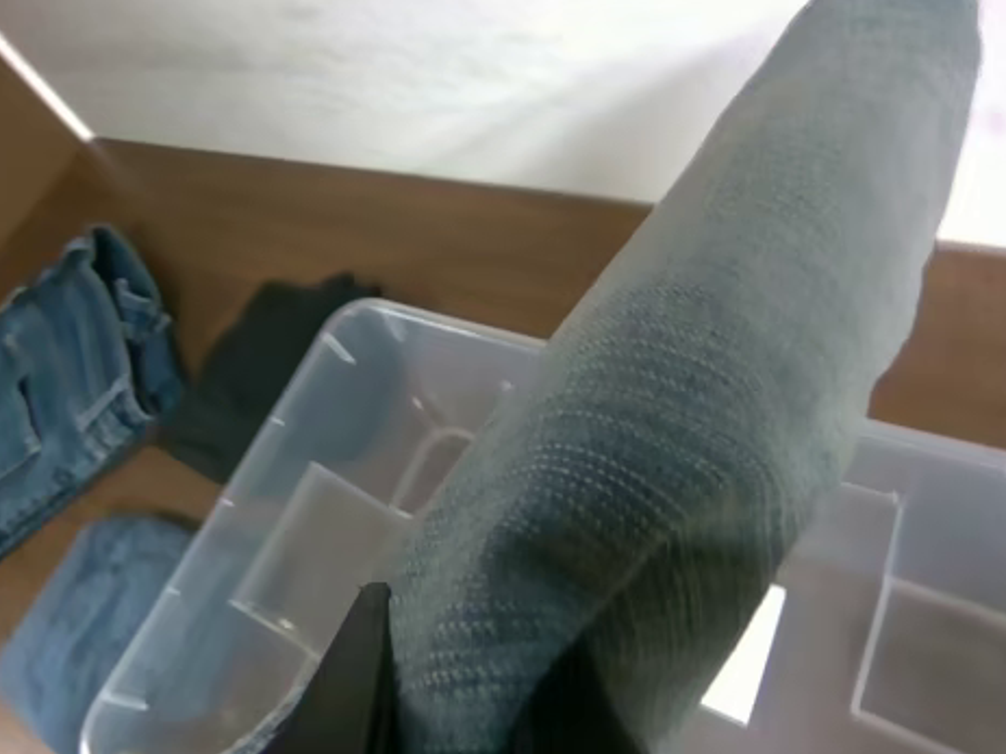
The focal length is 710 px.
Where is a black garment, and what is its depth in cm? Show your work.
Pixel: (214, 422)
Edge pixels: (181, 459), (330, 278)
Apparent size = √((330 - 181)² + (459 - 278)²) = 234 px
Physical size ≈ 19.5 cm
Distance = focal length · physical size / apparent size = 710 · 19.5 / 234 = 59.2 cm
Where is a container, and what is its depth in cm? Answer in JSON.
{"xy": [928, 646], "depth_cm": 33.6}
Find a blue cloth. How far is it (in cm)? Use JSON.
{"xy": [29, 411], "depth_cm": 63.1}
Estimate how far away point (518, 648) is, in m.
0.071
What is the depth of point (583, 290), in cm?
52.8
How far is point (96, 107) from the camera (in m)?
0.889
